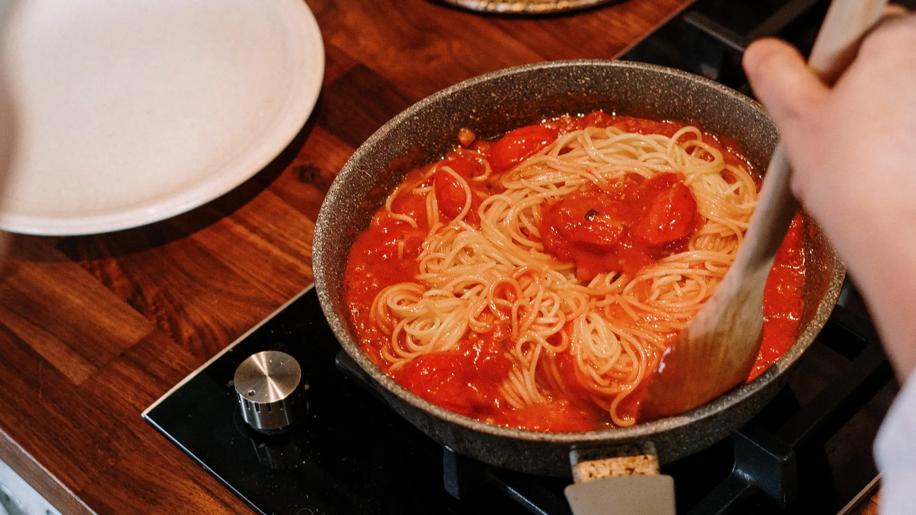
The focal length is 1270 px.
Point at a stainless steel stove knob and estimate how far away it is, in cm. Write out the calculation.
Pixel: (269, 389)
Edge pixels: (267, 350), (270, 430)
Apparent span = √((270 − 267)² + (430 − 350)²) = 80 px
Physical span ≈ 4.1 cm
Distance from the camera = focal length × physical span / apparent span = 1270 × 4.1 / 80 = 65.1 cm
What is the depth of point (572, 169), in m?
0.742
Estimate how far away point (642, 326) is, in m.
0.681
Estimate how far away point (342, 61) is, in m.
0.873
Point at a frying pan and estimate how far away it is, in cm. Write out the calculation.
Pixel: (528, 108)
Edge pixels: (353, 156), (811, 339)
Apparent span = √((811 − 353)² + (339 − 156)²) = 493 px
Physical span ≈ 27.5 cm
Distance from the camera = focal length × physical span / apparent span = 1270 × 27.5 / 493 = 70.8 cm
